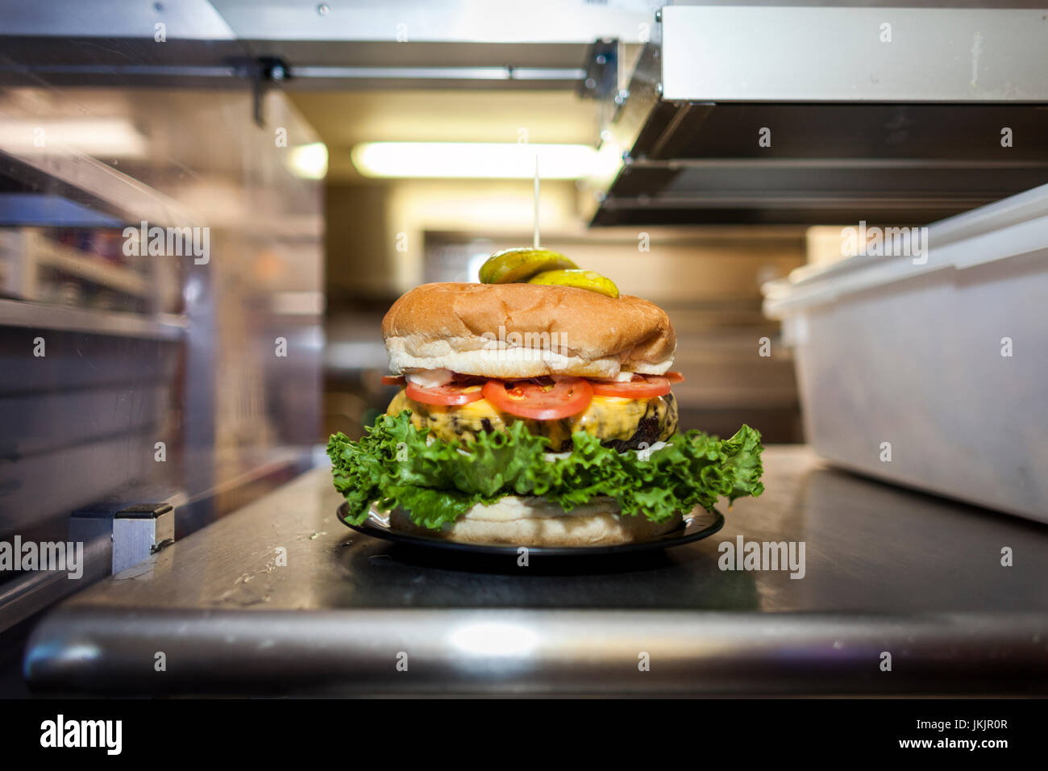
what length is the melted cheese at (558,432)
Reply in plain English. -> In the real world, the longest dimension of the melted cheese at (558,432) is about 12.0 centimeters.
The length of the hamburger at (535,419) is what? Reply in plain English. -> The maximum extent of the hamburger at (535,419) is roughly 17.2 centimeters.
What's the biggest dimension of the bottom bun at (543,524)? Reply in plain English. -> The longest measurement of the bottom bun at (543,524) is around 11.2 centimeters.
wondering how long the black plate at (671,538) is
Reply in plain English. -> The object referred to as the black plate at (671,538) is roughly 14.7 centimeters long.
Could you tell me how long the toasted bun at (525,331) is in the real world? Reply in plain English. -> In real life, the toasted bun at (525,331) is about 12.0 centimeters long.
